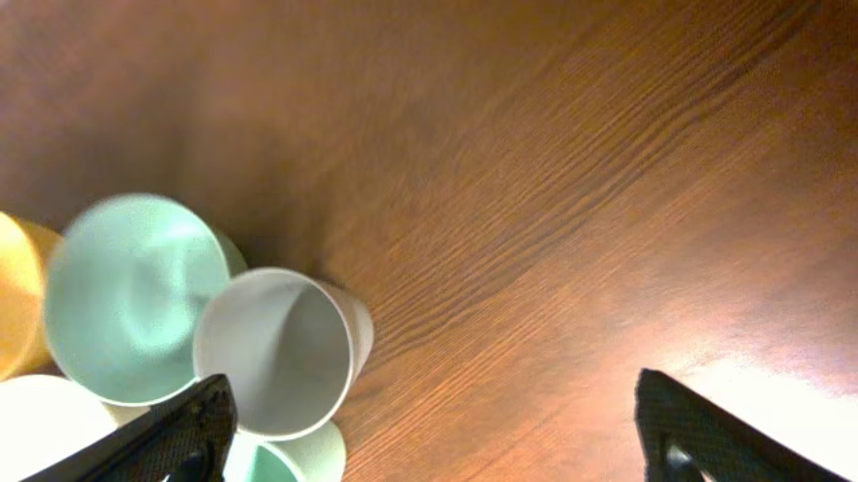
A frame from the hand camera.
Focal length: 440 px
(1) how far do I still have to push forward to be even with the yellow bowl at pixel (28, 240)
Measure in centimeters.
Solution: 15.9 centimeters.
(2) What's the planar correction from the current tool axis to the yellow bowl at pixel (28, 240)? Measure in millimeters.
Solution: Move 237 millimeters to the left and 36 millimeters down.
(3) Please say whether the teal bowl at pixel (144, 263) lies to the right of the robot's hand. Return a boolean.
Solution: False
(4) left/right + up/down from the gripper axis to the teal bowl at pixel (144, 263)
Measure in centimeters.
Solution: The in-plane displacement from the gripper axis to the teal bowl at pixel (144, 263) amounts to 19.2 centimeters to the left and 6.5 centimeters down.
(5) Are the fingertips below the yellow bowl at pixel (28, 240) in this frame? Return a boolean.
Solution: True.
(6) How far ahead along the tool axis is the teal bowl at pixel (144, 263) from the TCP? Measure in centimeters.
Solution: 18.7 centimeters in the pointing direction.
